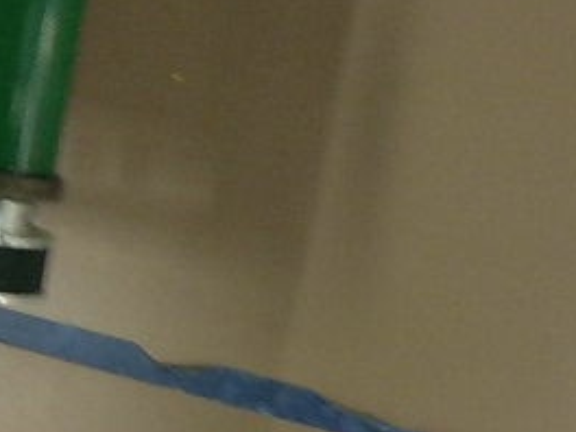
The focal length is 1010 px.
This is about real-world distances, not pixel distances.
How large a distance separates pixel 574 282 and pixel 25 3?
0.148m

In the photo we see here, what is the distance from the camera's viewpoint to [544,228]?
0.257 m

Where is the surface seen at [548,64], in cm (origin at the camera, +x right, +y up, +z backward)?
(6.7, 3.9, -25.6)

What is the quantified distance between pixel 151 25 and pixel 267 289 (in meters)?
0.080

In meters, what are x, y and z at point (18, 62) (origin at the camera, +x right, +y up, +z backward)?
(-0.057, 0.032, -0.217)

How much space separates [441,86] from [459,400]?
8.3 centimetres

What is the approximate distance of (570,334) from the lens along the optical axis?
0.256 m

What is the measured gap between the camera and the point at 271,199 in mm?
275

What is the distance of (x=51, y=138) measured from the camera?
0.223 metres

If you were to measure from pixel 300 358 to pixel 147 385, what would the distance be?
45 mm

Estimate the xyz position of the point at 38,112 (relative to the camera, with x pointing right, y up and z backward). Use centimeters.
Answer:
(-5.3, 2.2, -22.0)

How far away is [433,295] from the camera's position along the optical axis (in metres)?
0.265

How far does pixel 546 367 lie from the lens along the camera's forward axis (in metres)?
0.258

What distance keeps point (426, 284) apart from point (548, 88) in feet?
0.197

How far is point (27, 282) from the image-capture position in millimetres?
225

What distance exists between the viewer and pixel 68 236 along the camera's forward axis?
0.951 ft

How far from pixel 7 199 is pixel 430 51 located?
0.113 m

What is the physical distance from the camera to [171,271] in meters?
0.283
